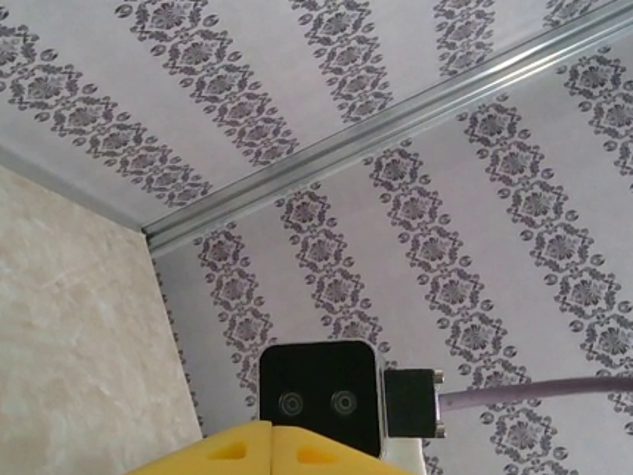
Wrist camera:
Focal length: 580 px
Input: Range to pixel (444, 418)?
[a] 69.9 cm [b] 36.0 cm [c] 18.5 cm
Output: [a]
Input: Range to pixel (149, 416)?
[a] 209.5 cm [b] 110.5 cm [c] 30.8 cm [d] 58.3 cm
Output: [d]
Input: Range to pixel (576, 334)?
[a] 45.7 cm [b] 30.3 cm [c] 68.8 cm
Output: [c]
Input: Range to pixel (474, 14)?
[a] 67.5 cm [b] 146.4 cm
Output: [a]
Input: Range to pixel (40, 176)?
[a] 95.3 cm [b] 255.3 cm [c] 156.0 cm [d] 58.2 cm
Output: [d]
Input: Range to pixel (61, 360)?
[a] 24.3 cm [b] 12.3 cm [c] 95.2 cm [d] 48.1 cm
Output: [d]
